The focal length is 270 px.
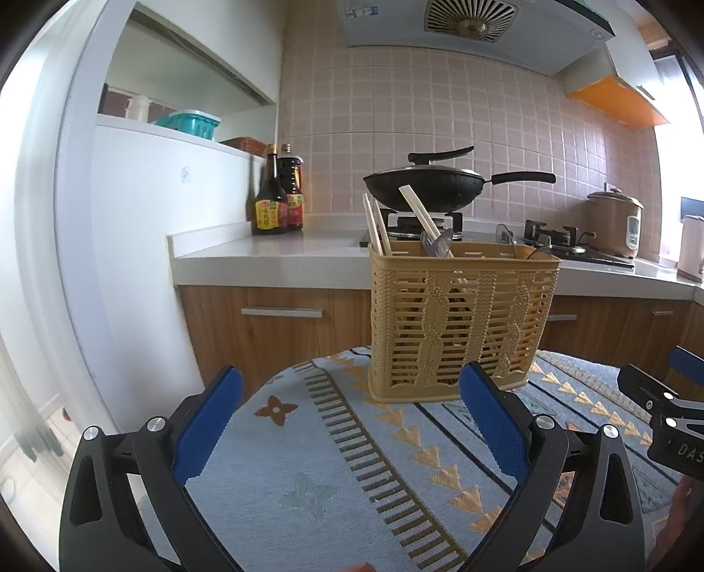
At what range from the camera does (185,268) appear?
41.8cm

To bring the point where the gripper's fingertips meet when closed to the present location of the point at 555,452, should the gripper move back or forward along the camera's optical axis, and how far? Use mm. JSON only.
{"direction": "back", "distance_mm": 83}

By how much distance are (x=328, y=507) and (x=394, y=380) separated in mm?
132

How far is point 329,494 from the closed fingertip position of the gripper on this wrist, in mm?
113

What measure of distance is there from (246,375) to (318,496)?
0.388 meters

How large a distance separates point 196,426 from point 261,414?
0.185 metres

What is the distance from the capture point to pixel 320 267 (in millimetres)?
392

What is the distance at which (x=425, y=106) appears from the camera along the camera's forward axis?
781mm

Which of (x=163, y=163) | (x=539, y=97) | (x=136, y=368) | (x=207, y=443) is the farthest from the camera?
(x=539, y=97)

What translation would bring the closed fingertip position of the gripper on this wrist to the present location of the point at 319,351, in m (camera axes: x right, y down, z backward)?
(-0.055, 0.065, -0.317)

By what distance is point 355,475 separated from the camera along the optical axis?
16.9 cm

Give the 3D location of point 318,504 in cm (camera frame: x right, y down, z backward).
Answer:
(-2.3, 14.8, -14.5)

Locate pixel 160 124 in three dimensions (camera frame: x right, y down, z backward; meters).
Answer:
(-0.506, -0.443, -0.477)

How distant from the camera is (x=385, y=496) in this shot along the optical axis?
150mm

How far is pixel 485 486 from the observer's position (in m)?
0.144

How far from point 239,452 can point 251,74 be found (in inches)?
36.06

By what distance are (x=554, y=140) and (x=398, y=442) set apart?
3.973 feet

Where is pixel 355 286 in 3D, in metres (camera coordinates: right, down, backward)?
(0.006, -0.008, -0.395)

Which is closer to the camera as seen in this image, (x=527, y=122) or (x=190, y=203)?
(x=190, y=203)

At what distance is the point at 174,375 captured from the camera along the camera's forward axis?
16.52 inches

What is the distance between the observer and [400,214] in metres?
0.671

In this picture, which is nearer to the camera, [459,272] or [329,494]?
[329,494]

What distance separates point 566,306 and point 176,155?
0.780 meters

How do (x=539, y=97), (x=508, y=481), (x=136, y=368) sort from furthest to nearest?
(x=539, y=97) > (x=136, y=368) > (x=508, y=481)

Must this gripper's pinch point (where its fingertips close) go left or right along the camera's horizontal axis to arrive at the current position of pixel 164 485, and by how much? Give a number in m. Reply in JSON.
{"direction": "left", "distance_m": 0.043}

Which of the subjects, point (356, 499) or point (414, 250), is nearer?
point (356, 499)

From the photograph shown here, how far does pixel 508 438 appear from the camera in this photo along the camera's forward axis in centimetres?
6.5
